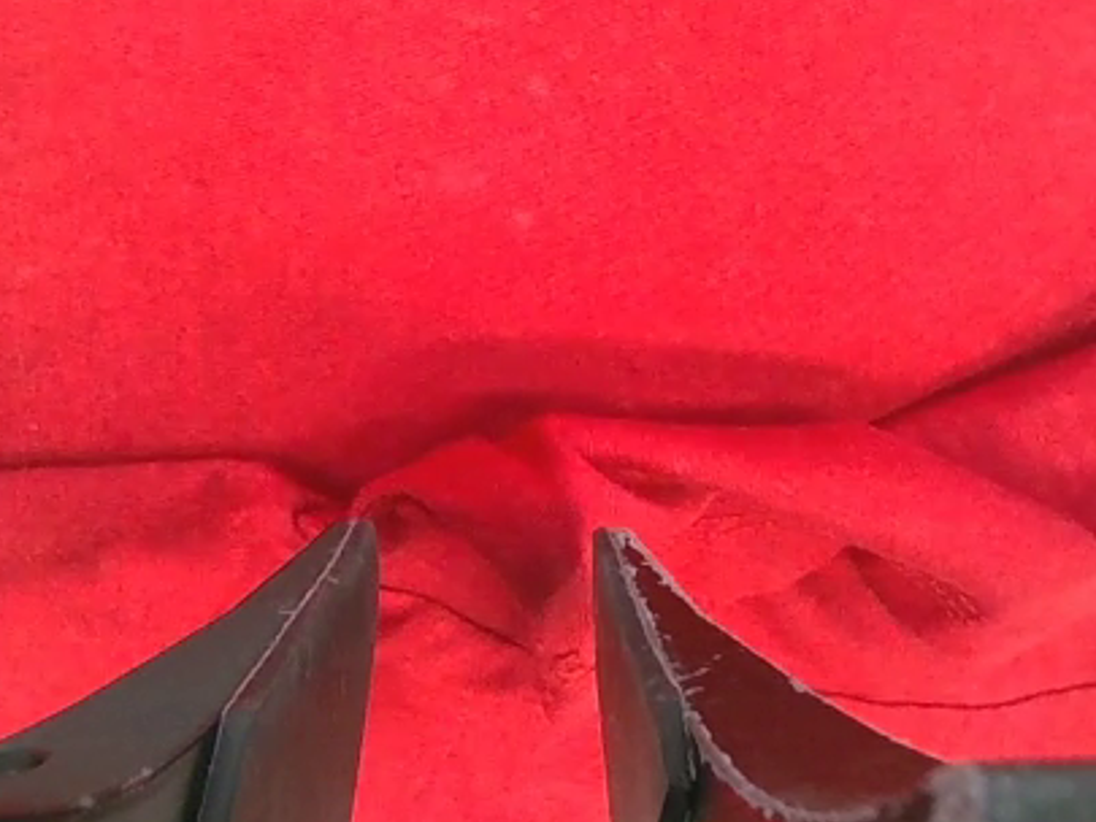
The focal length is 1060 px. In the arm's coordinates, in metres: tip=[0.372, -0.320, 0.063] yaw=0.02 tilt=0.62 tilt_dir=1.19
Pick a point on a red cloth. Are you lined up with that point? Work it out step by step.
Red cloth: pixel (802, 150)
Going straight down, the gripper lands at: (425, 448)
Gap right in the picture ≈ 0.073 m
Gap up in the picture ≈ 0.052 m
Picture right, in the arm's axes = (cos(yaw), sin(yaw)) = (cos(0.02), sin(0.02)) = (1.000, 0.020)
Picture up, in the arm's axes = (-sin(yaw), cos(yaw)) = (-0.020, 1.000)
Move = gap right × picture right + gap up × picture up = 0.073 × (1.000, 0.020) + 0.052 × (-0.020, 1.000) = (0.072, 0.053) m
Goal = tip + move = (0.372, -0.320) + (0.072, 0.053) = (0.444, -0.267) m
Distance to move = √(0.072² + 0.053²) = 0.089 m
Lined up (within 0.02 m)? 0.089 ≥ 0.02, so no
